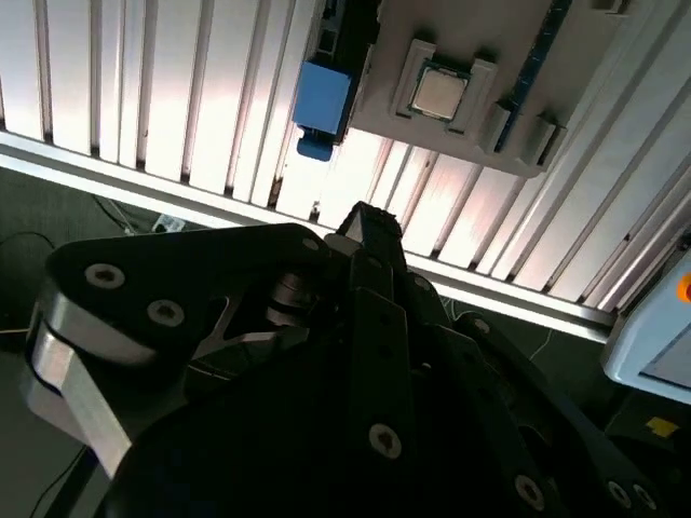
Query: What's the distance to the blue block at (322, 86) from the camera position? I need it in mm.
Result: Close to 183 mm.
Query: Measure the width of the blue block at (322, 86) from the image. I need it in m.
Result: It's about 0.021 m across.
